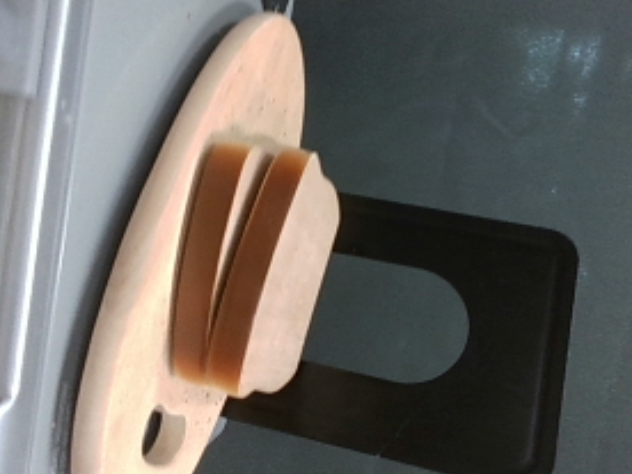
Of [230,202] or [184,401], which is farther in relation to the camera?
[184,401]

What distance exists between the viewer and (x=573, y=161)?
0.456 meters

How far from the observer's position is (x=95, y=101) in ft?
0.643

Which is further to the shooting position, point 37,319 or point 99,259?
point 99,259

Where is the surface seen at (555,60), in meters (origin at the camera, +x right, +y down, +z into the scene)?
(0.158, -0.116, 0.459)

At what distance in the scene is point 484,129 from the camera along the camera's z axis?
1.543ft

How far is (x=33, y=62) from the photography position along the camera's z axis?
0.179m

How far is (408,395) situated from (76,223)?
6.53 inches

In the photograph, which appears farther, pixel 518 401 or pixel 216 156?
pixel 518 401

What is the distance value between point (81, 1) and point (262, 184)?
8.1 cm

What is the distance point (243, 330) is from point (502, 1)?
0.345 m

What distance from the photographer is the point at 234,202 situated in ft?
0.723

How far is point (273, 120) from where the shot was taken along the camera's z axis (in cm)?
29.1

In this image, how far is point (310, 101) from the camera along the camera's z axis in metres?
0.503

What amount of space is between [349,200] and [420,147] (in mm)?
154

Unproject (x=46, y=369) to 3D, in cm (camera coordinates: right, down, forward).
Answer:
(-7.5, 3.7, 20.0)

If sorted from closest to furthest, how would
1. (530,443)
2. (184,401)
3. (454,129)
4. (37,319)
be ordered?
(37,319)
(184,401)
(530,443)
(454,129)

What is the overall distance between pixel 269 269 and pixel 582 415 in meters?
0.320

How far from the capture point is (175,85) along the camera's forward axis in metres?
0.240

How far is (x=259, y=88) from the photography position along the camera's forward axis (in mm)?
268

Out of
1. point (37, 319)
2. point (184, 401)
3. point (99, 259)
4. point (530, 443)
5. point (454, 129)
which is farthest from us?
point (454, 129)

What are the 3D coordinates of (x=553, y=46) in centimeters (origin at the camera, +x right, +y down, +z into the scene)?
(15.7, -12.6, 46.0)

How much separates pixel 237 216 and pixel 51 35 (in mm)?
75
